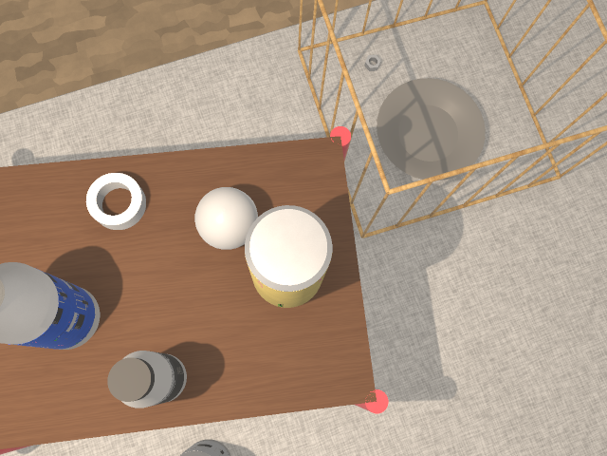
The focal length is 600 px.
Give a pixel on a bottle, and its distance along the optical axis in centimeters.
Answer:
(24, 306), 41.4 centimeters

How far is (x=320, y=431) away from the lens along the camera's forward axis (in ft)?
2.376

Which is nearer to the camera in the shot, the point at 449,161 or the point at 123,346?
the point at 123,346

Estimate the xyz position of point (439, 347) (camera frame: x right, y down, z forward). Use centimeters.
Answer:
(17.1, 14.9, 75.2)

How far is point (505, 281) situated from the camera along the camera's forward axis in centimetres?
77.5

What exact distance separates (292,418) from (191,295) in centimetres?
25.3

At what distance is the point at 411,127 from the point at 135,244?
0.421 meters

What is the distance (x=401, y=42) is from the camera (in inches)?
33.48

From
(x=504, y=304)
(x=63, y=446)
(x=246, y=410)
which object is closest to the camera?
(x=246, y=410)

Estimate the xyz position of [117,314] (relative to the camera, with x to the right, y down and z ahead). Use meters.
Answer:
(-0.170, 0.079, 0.553)

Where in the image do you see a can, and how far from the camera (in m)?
(287, 255), 0.447 m

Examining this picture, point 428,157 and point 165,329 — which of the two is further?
point 428,157

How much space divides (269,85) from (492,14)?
339 millimetres

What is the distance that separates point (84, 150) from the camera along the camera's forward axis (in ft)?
2.615

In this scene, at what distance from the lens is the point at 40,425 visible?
529mm

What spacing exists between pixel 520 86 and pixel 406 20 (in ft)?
0.609

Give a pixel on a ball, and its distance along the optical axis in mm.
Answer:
(225, 218), 520 mm

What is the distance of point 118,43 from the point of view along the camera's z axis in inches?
70.21

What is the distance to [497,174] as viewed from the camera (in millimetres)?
662

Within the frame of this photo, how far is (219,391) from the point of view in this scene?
0.540 m
